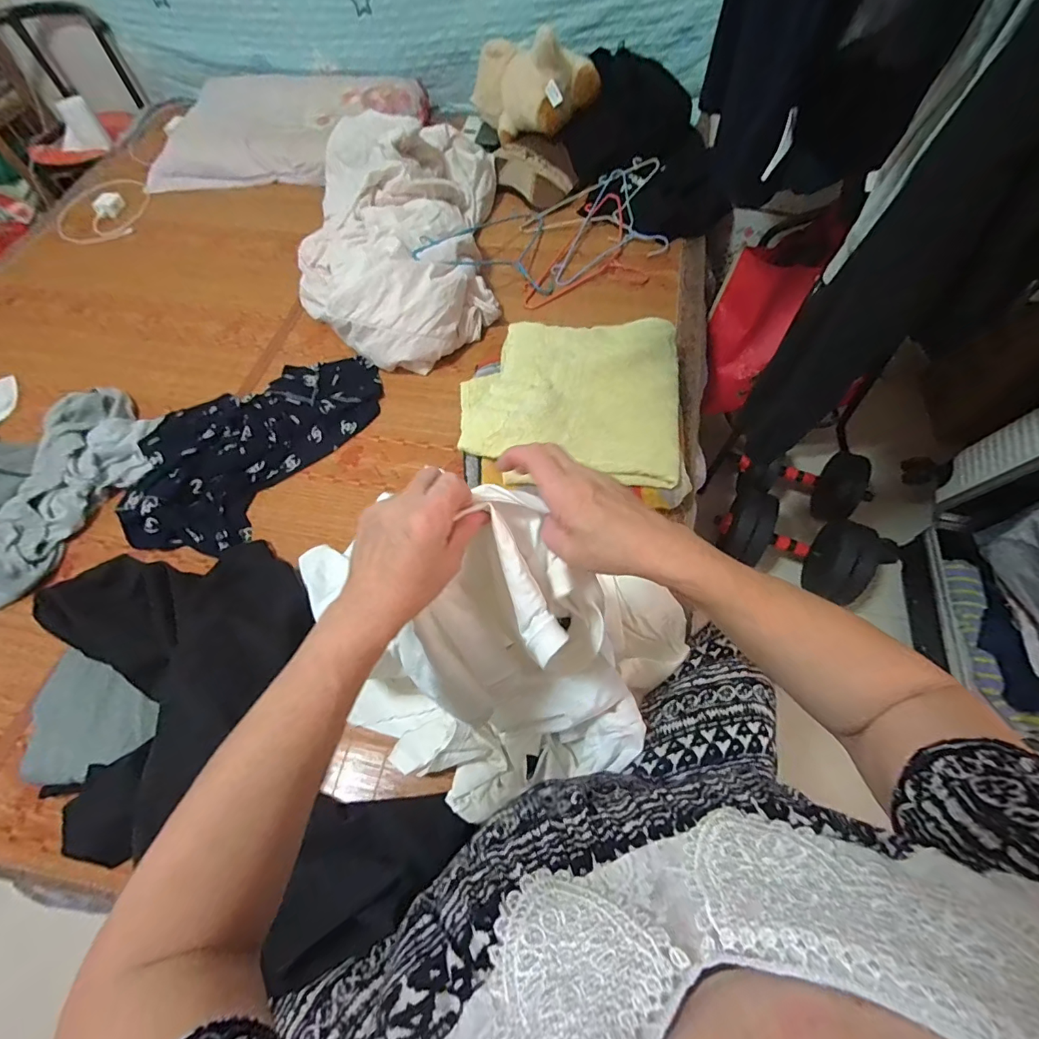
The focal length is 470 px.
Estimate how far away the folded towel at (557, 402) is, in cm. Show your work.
Edges: (459, 402), (679, 402)
Real size ≈ 37.0 cm
Size in the image = 679 − 459 = 220 px
Depth = focal length × real size ÷ size in the image = 470 × 37.0 ÷ 220 = 79.0 cm
